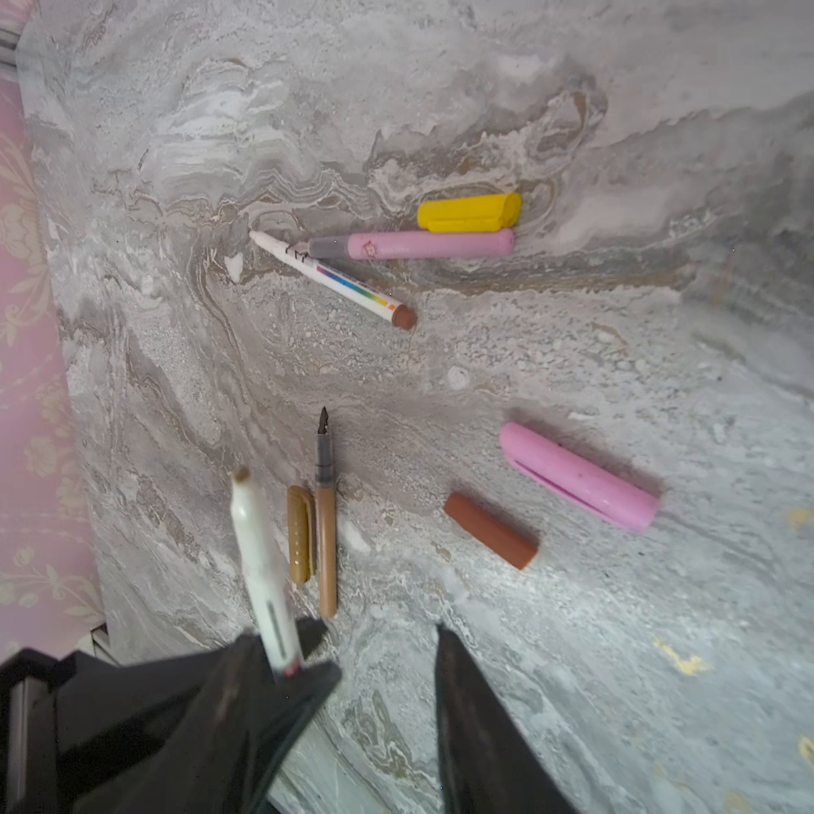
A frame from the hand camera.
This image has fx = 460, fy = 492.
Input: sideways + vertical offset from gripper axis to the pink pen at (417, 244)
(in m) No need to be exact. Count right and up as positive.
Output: [0.04, 0.05]
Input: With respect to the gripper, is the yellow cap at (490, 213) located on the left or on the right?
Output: right
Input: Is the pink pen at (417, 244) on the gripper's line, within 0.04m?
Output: No.
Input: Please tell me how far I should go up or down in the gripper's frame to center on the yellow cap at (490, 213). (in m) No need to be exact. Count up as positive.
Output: 0.07
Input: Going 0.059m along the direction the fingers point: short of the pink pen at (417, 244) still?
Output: Yes.
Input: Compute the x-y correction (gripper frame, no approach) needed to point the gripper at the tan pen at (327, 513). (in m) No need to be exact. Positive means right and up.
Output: [-0.01, -0.09]
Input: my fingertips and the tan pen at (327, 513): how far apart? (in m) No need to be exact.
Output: 0.17
